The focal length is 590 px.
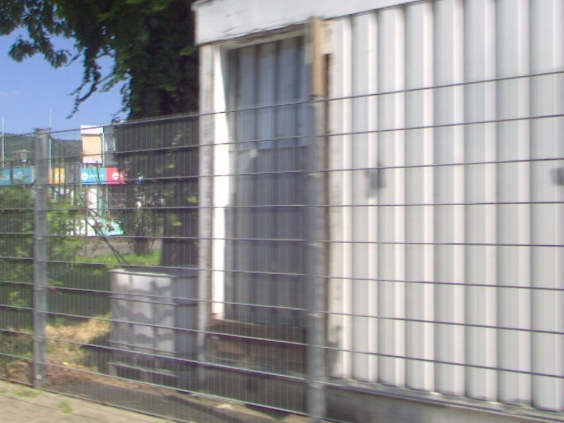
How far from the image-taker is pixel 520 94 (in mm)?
3462

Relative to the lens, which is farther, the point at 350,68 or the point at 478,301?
the point at 350,68

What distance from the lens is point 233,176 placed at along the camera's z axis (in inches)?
179

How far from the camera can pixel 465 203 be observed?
360 centimetres

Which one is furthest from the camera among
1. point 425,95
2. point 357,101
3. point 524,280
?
point 357,101

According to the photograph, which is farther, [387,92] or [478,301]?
[387,92]

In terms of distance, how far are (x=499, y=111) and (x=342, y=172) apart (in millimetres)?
1039

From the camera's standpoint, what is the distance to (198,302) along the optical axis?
4775 mm

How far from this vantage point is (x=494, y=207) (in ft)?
11.4

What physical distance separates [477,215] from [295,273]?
1269 mm

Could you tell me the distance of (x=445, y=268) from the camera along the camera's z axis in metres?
3.63

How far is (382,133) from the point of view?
3.34 metres

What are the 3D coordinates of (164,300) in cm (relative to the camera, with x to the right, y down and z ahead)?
(-93, 67, 458)

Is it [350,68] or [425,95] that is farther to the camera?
[350,68]

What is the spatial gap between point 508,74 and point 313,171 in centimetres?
127

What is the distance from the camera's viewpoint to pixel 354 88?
4.01 m

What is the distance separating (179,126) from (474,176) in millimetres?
4499

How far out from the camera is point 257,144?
14.6 ft

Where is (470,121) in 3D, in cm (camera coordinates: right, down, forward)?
(114, -53, 361)

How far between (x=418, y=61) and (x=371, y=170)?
0.72m

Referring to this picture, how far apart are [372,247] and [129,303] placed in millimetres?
2287

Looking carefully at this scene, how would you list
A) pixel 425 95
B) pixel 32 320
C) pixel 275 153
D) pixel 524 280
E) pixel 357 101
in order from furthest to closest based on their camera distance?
pixel 32 320 > pixel 275 153 > pixel 357 101 > pixel 425 95 > pixel 524 280

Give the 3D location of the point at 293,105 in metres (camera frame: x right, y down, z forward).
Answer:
(0.08, -0.75, 4.32)
